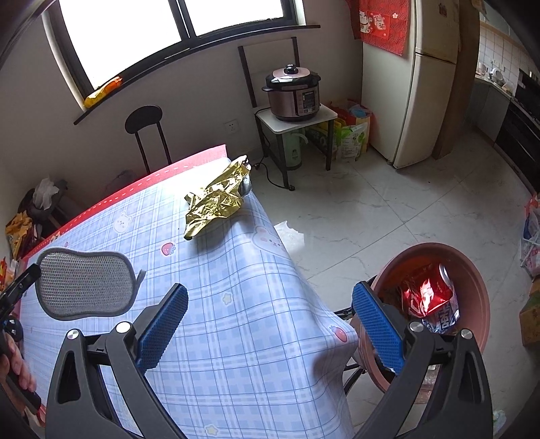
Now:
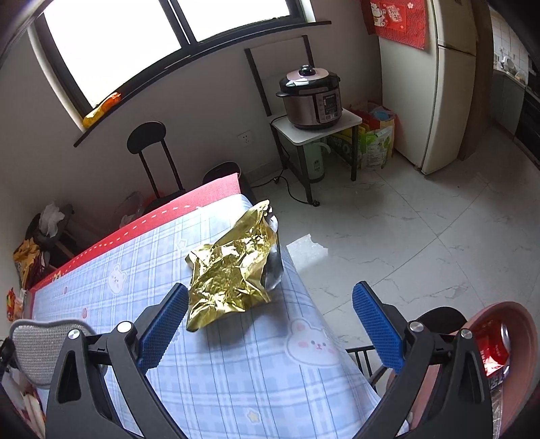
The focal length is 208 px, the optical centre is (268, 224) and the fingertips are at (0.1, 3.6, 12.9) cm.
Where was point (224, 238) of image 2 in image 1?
[214, 181]
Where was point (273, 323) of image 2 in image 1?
[244, 225]
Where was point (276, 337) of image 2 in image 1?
[246, 233]
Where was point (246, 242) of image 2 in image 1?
[230, 179]
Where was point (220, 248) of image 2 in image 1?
[211, 187]
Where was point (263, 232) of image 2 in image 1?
[241, 172]
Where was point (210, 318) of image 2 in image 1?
[201, 227]
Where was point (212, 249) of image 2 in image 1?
[205, 189]
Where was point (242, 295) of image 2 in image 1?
[225, 207]
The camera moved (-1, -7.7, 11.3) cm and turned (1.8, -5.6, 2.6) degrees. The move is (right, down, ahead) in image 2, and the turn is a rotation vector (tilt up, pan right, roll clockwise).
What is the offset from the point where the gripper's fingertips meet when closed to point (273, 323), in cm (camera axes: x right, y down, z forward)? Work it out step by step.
In image 1: (244, 225)
Lens distortion: too large to triangulate
Estimated depth ≈ 17.4 cm
Right of the camera ≈ 0.5 cm
Down from the camera ≈ 8.9 cm
Offset = (right, down, depth) − fingertips = (0.5, 8.9, 17.4) − (0.1, 3.6, 12.9) = (0.4, 5.3, 4.5) cm
Would closing now pinch that exact spot? no
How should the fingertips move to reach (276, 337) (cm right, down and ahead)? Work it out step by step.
In image 1: (246, 233)
Lens distortion: too large to triangulate
Estimated depth ≈ 16.5 cm
Right of the camera ≈ 0.7 cm
Down from the camera ≈ 9.9 cm
Offset = (right, down, depth) − fingertips = (0.7, 9.9, 16.5) − (0.1, 3.6, 12.9) = (0.6, 6.3, 3.6) cm
Would closing now pinch that exact spot? no
